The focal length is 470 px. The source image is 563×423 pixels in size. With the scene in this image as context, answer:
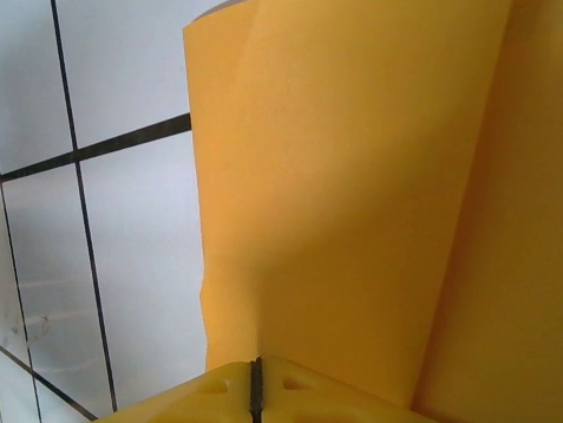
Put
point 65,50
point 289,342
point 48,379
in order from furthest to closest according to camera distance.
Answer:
point 48,379 → point 65,50 → point 289,342

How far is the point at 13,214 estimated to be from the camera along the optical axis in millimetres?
214

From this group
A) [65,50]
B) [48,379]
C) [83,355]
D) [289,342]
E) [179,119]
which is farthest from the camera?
[48,379]

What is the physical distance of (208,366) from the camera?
0.357 feet

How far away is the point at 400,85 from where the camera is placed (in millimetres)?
63

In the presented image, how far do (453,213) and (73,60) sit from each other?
129 mm

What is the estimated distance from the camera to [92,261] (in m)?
0.155

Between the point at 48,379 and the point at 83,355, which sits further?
the point at 48,379

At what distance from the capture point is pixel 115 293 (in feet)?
0.479

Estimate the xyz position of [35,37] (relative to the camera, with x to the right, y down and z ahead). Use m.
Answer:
(-0.089, -0.063, 0.163)

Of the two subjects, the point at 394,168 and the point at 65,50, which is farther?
the point at 65,50

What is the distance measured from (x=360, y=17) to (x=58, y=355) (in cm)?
19.2

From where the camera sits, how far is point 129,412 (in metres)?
0.068

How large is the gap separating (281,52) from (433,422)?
0.060 meters

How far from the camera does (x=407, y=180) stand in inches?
2.57

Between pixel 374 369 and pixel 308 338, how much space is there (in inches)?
0.50

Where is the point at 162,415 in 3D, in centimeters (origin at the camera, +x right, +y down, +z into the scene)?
(-1.8, 3.1, 6.8)

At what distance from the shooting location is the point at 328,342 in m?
0.079

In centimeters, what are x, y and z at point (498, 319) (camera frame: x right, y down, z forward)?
(2.9, 1.4, 6.3)

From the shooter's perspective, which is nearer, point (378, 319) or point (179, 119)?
point (378, 319)

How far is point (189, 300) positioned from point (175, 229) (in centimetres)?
1.8

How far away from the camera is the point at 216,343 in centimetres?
10.2

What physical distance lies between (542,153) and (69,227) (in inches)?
6.07
